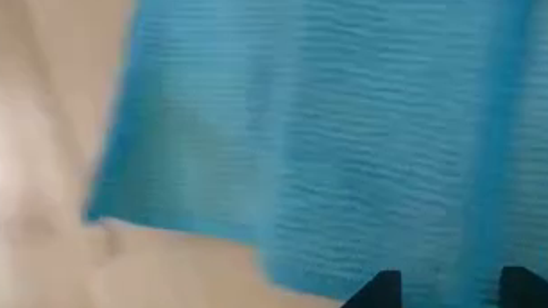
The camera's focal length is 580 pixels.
pixel (434, 110) observed depth: 11.2 centimeters
pixel (258, 25) observed depth: 14.3 centimeters
pixel (117, 140) observed depth: 16.6 centimeters
pixel (43, 51) observed depth: 20.0 centimeters
pixel (473, 120) observed depth: 10.6 centimeters
pixel (158, 63) observed depth: 16.3 centimeters
pixel (65, 289) z distance from camera: 19.3 centimeters
